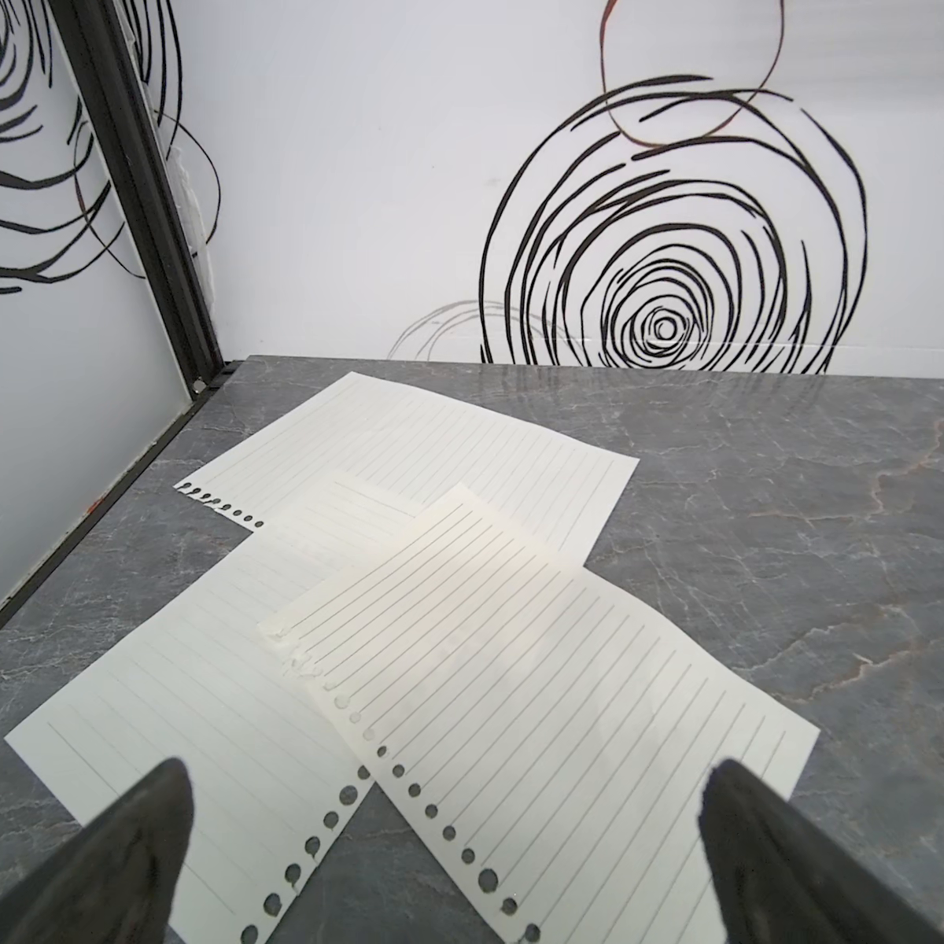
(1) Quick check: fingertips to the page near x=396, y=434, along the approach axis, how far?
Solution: Around 11.4 in.
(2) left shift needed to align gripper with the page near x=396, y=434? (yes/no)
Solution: Yes.
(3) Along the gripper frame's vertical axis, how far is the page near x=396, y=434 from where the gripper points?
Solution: 2.3 in down.
